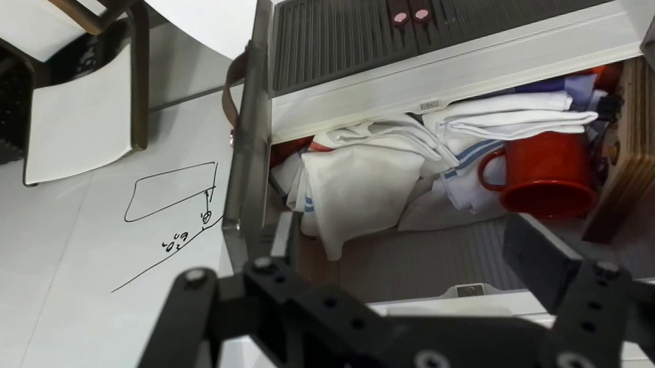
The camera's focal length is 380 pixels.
measured depth of the spot at pixel (155, 76) = 46 inches
pixel of the red mug = (549, 166)
real distance the spot at pixel (133, 118) to the spot at pixel (551, 89) = 36 inches
